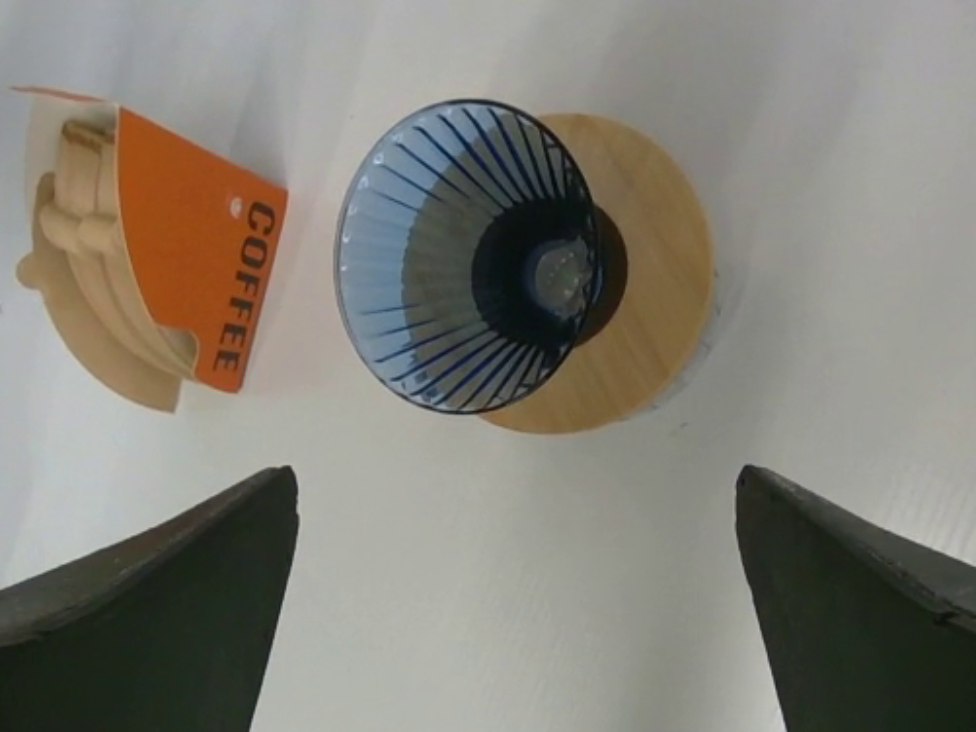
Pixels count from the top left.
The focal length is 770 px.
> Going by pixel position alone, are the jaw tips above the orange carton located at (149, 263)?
No.
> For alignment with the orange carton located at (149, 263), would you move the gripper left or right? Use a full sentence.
The side of the gripper that the orange carton located at (149, 263) is on is the left.
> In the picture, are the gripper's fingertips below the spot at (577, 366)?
Yes.
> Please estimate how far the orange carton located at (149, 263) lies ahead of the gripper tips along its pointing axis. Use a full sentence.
In the gripper's forward direction, the gap from the tips to the orange carton located at (149, 263) measures 194 mm.
